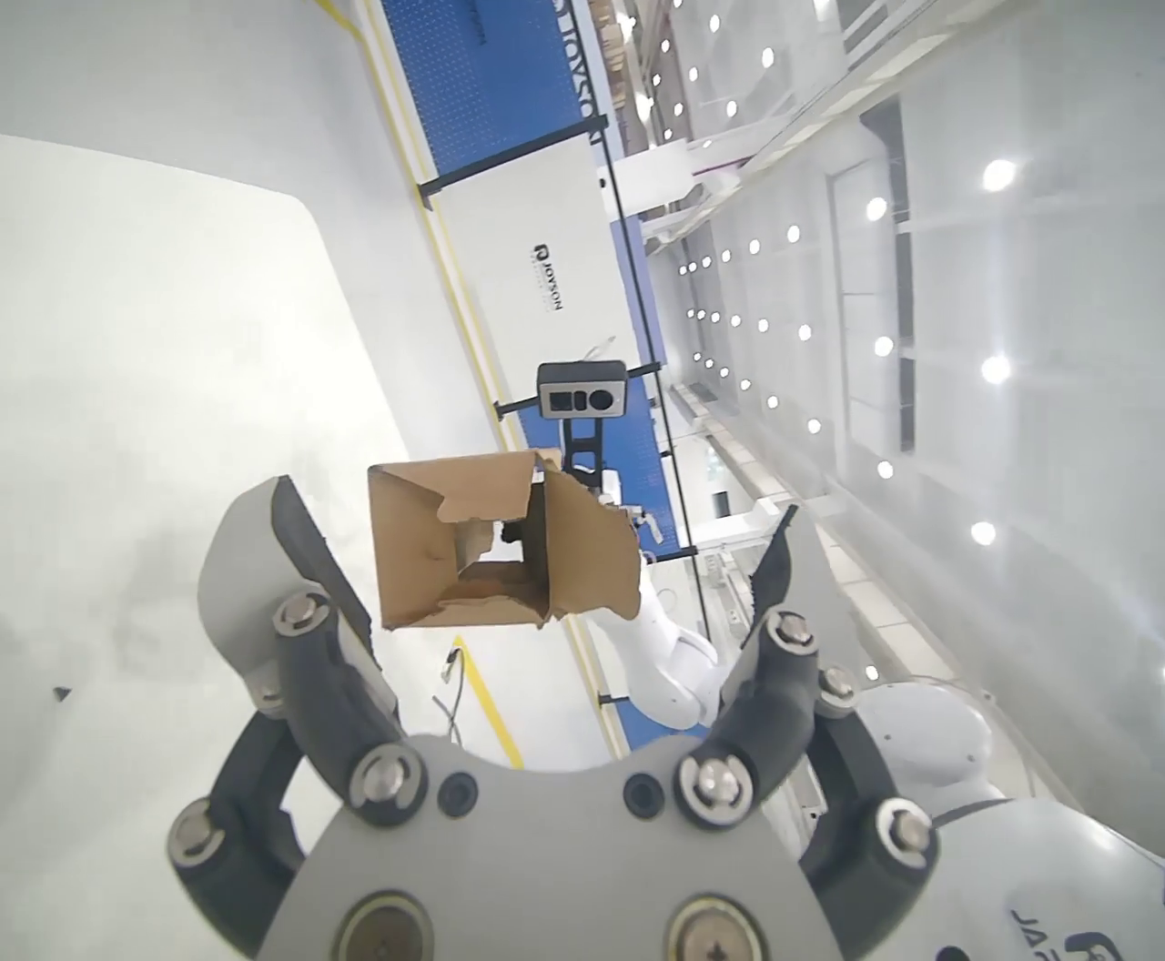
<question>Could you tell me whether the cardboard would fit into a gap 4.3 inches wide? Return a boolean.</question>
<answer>True</answer>
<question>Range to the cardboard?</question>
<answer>8.7 inches.</answer>
